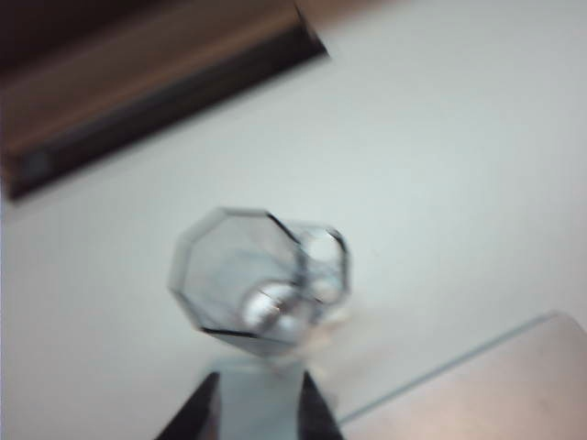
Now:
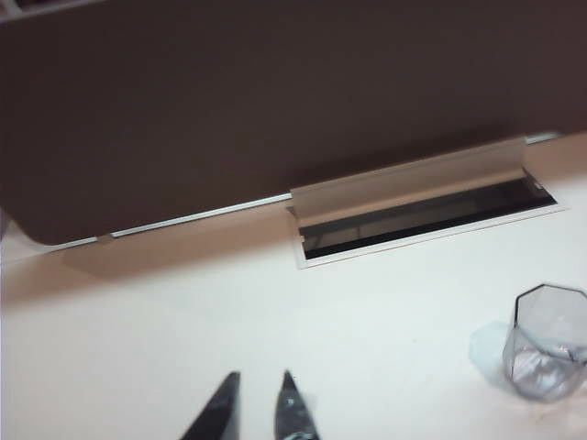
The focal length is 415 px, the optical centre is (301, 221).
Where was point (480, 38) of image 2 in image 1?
out of view
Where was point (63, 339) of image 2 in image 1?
out of view
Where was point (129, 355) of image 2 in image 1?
out of view
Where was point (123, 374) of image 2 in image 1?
out of view
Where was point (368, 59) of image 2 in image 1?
out of view
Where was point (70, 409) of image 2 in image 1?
out of view
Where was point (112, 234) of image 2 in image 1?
out of view
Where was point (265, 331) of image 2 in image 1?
out of view
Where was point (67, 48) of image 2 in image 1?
out of view
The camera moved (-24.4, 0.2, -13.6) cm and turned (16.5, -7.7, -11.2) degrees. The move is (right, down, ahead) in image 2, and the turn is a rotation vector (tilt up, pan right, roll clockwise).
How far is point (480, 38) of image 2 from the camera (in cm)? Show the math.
Same point in image 1: out of view, so can't triangulate
Estimated depth: about 54.4 cm
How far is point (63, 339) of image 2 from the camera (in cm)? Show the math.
Same point in image 1: out of view, so can't triangulate
Estimated depth: about 56.7 cm
